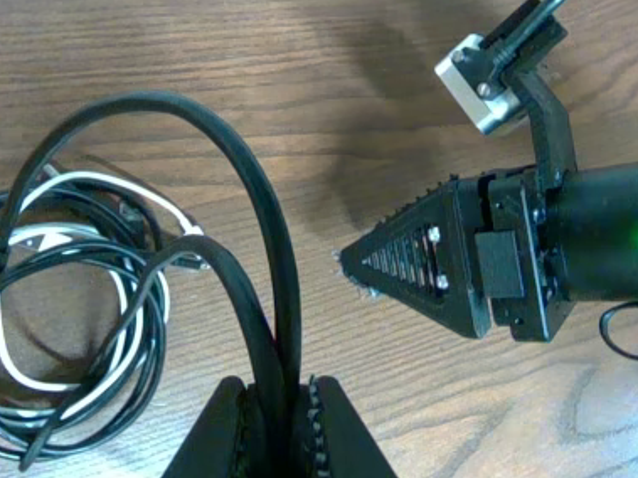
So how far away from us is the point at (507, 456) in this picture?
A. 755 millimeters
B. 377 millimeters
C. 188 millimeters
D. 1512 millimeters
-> B.
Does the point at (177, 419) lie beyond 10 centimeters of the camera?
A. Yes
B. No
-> A.
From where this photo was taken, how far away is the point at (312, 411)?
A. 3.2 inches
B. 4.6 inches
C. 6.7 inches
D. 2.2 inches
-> A.
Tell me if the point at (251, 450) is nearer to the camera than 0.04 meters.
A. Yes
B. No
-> B.
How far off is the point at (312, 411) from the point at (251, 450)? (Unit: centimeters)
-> 1.0 centimeters
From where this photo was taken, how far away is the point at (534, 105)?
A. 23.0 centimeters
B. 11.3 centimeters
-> A.
